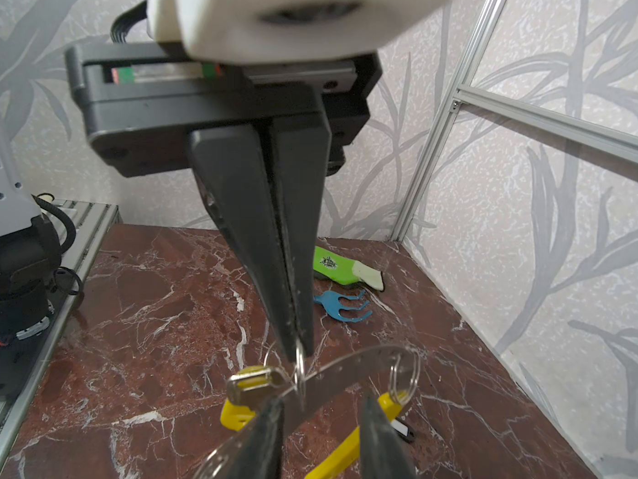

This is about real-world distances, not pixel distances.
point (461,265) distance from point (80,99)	769 millimeters
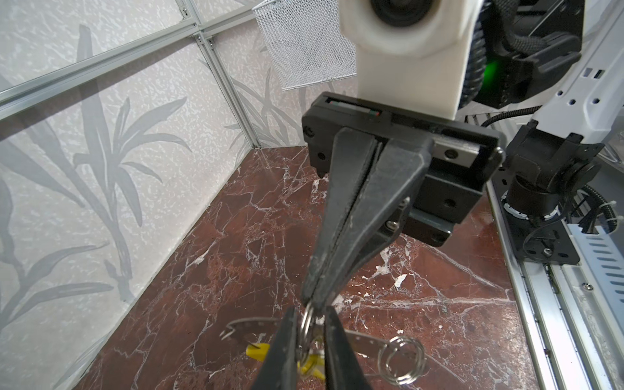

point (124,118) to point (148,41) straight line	183 millimeters
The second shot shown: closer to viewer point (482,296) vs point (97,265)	Point (482,296)
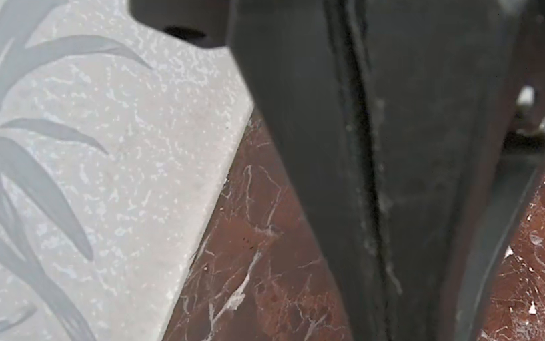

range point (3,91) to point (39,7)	100 millimeters
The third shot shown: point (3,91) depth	549 millimeters
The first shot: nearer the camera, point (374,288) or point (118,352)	Point (118,352)
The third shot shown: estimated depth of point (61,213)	556 millimeters
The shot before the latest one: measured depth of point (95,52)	462 millimeters
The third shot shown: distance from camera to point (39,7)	589 millimeters
